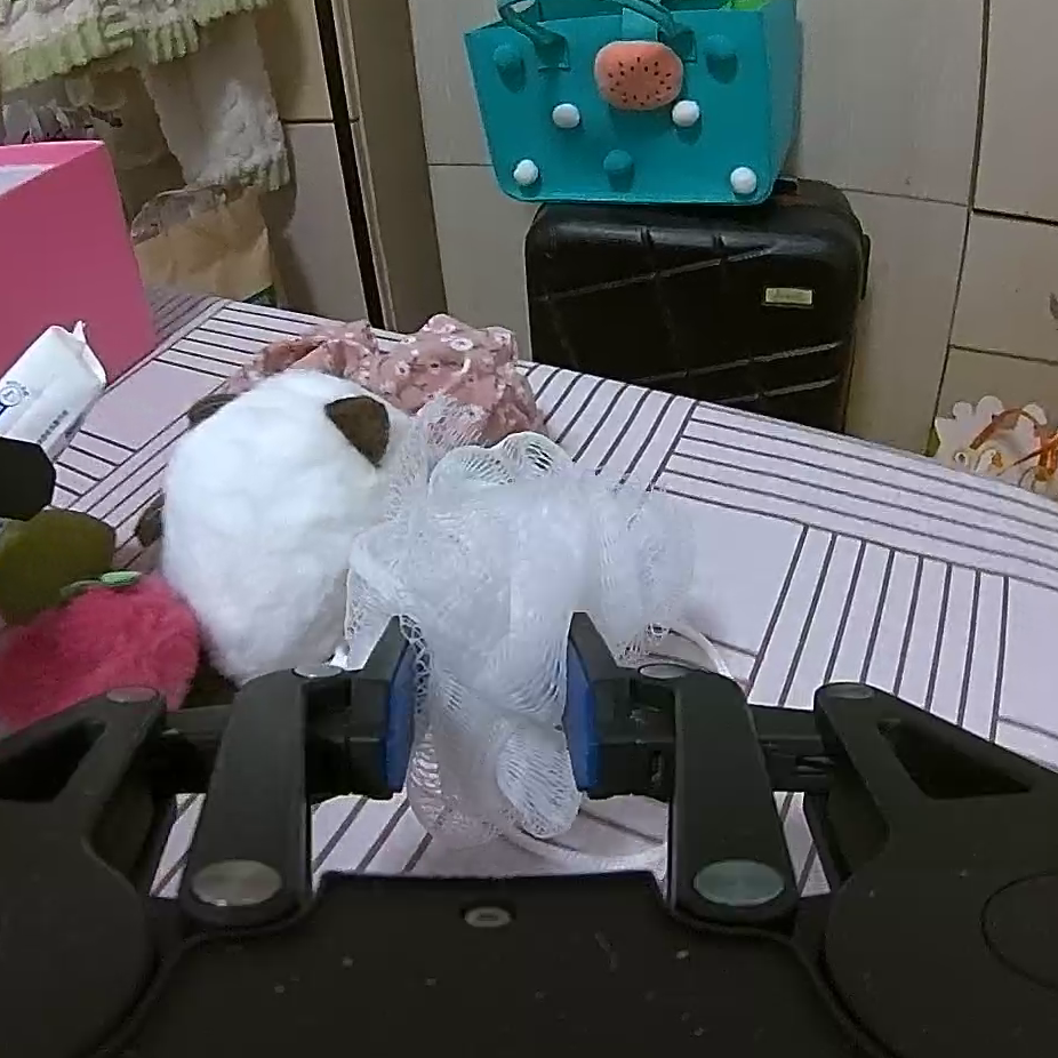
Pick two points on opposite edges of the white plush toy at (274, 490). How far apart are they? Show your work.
Actual span ≈ 8.0 cm
Edges: (218, 665), (314, 371)
Span in pixels = √((314 - 218)² + (665 - 371)²) = 309 px
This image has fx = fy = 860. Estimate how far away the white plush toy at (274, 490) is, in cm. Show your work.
Distance = focal length × actual span / span in pixels = 860 × 8.0 / 309 = 22.3 cm
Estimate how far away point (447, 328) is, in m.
0.306
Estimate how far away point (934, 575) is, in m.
0.242
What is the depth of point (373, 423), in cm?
21.4
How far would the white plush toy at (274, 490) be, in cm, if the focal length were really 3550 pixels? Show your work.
Distance = focal length × actual span / span in pixels = 3550 × 8.0 / 309 = 91.9 cm
